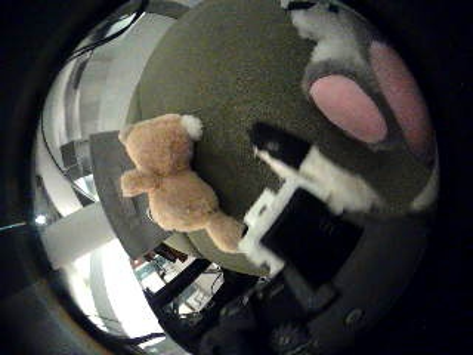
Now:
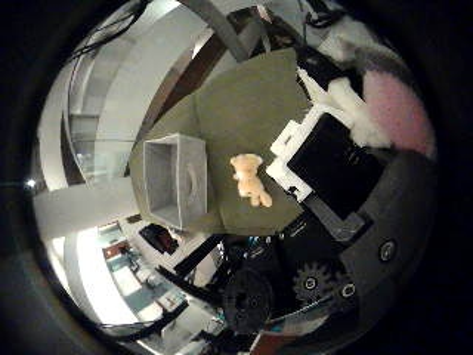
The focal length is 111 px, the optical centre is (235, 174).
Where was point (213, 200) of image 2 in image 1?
hidden
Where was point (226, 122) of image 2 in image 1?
[157, 86]
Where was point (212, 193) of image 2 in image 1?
hidden
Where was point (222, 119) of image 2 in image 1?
[154, 86]
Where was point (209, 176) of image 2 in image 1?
hidden
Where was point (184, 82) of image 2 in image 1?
hidden
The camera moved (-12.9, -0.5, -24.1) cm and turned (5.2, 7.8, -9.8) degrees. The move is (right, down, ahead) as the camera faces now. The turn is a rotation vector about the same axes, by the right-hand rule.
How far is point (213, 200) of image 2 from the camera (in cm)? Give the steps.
In image 1: hidden, so can't triangulate
Estimated depth ~ 48.2 cm
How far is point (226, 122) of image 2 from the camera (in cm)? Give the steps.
In image 1: (157, 86)
Lens distortion: too large to triangulate
Estimated depth ~ 40.7 cm
